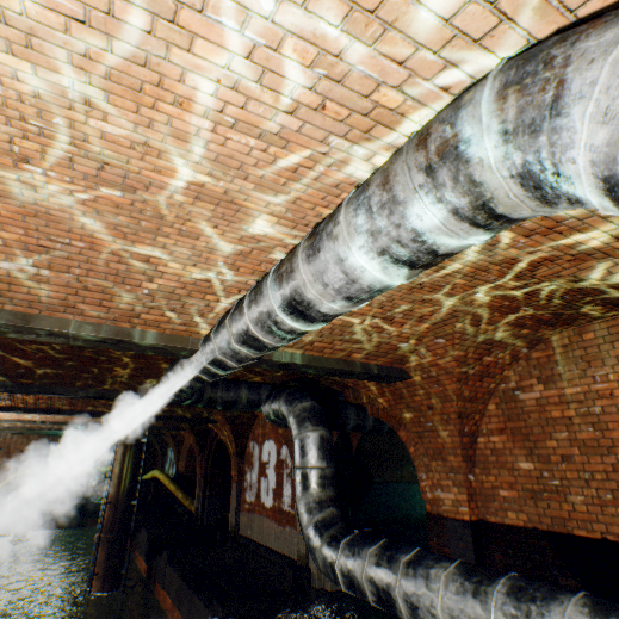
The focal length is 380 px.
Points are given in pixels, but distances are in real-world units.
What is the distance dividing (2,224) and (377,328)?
397cm

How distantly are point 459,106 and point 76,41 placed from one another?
5.33ft

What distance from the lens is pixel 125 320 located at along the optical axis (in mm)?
4115

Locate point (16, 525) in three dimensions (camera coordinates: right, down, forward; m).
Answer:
(-18.25, 13.35, 23.40)

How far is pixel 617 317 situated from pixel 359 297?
4280 mm

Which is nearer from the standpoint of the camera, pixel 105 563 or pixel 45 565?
pixel 105 563

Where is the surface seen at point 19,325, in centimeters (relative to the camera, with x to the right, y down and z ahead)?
(-293, 15, 372)

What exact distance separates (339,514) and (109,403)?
31.1 ft

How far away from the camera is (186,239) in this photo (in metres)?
3.11

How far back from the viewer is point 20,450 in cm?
2625

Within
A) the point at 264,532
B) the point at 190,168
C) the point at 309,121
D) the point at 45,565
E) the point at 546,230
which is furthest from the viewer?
the point at 45,565

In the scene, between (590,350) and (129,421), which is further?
(129,421)

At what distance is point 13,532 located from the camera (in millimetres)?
23254

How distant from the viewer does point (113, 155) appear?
223 centimetres

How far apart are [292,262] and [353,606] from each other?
947 cm

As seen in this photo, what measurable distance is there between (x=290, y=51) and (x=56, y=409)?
1364 centimetres

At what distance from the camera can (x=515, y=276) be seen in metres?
3.84

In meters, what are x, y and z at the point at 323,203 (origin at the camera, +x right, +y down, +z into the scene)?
(0.10, -0.76, 2.70)

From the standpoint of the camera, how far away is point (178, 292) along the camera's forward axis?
12.5ft

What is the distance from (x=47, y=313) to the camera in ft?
12.6

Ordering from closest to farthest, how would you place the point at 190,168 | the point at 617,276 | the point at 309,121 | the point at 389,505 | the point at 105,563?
the point at 309,121, the point at 190,168, the point at 617,276, the point at 105,563, the point at 389,505

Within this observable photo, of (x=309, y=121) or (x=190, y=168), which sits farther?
(x=190, y=168)

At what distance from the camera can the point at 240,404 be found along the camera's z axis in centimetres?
797
